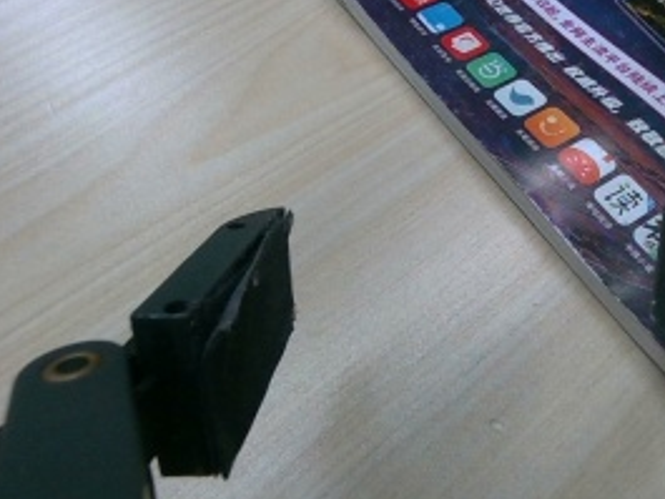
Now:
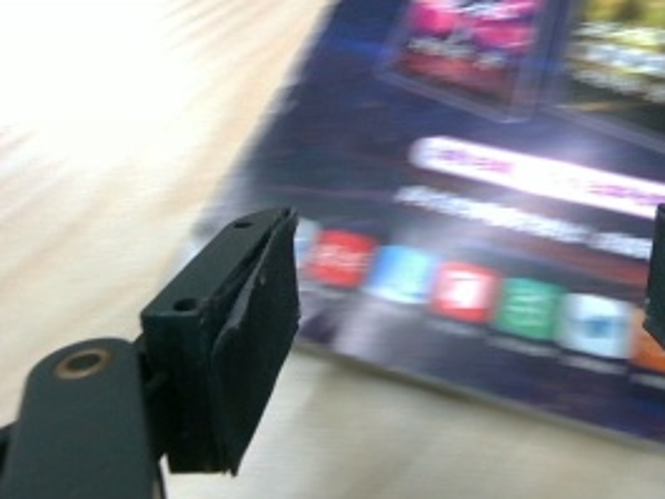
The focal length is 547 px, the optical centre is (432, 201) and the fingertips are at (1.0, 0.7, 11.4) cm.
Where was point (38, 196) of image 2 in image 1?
[106, 133]
